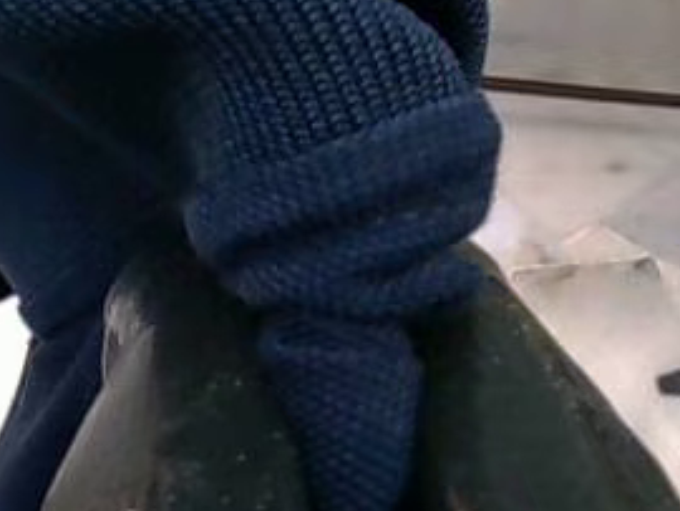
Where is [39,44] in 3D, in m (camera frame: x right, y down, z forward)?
(-0.021, -0.014, 0.069)

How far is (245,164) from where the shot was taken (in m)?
0.064

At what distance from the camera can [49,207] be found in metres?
0.107

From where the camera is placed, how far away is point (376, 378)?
0.200 ft

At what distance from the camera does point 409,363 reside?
0.063 m

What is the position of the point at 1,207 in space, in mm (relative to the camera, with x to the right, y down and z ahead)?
(-38, -5, 111)

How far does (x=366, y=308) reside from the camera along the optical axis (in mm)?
64

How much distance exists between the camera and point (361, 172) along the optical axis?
0.202 feet

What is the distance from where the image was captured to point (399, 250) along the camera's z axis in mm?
64

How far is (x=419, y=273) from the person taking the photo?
0.066m

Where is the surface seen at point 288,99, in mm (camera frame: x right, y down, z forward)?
(-3, -9, 62)

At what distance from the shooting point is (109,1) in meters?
0.065
